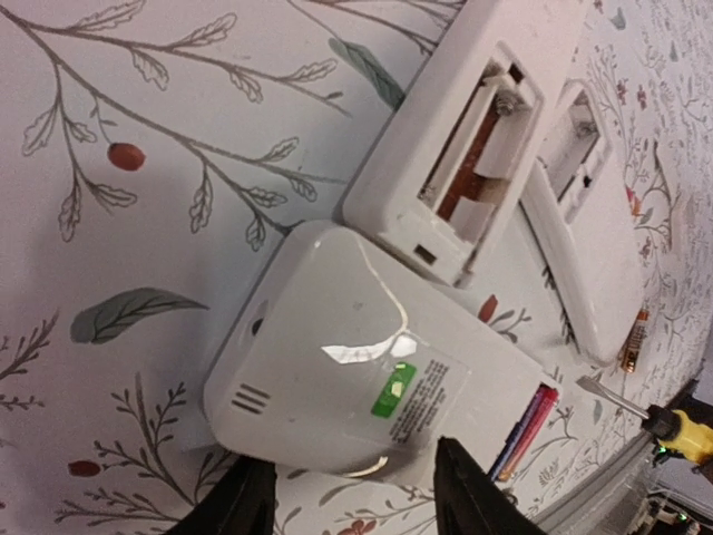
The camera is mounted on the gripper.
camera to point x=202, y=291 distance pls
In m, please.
About 0.080 m.
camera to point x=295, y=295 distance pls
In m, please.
About 0.073 m.
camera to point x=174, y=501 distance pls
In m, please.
About 0.084 m.
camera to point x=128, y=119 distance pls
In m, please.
About 0.066 m.
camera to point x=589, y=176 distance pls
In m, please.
About 0.121 m.
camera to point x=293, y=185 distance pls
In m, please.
About 0.086 m.
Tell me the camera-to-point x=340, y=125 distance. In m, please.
About 0.088 m.
